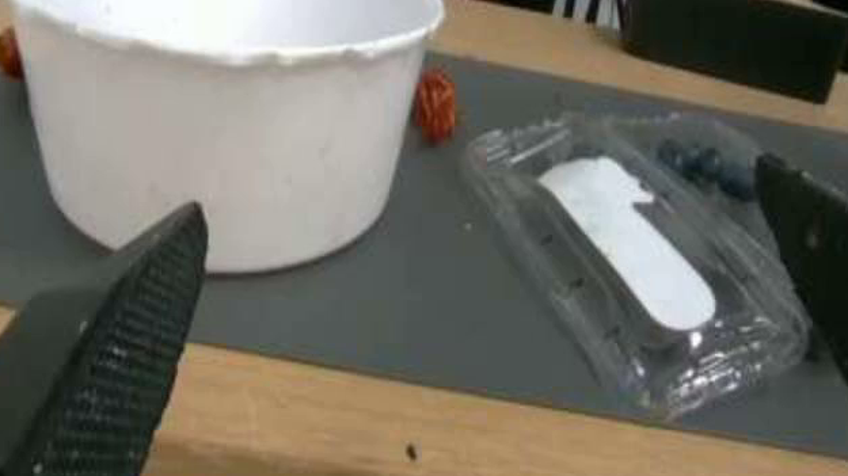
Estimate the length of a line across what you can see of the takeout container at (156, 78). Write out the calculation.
Physical size ≈ 17.9 cm
Endpoints: (19, 46), (402, 136)
Size in the image = √((402 − 19)² + (136 − 46)²) = 393 px
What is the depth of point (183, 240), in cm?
10.4
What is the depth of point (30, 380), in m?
0.072
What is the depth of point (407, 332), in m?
0.302
